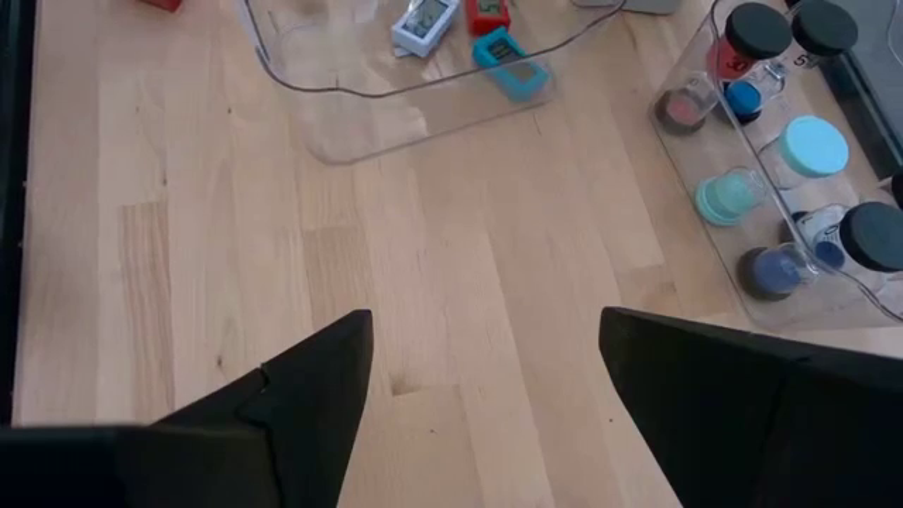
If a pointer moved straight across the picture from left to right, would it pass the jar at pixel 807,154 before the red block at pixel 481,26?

no

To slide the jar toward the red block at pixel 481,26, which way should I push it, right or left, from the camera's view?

left

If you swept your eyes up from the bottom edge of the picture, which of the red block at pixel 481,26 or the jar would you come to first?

the jar

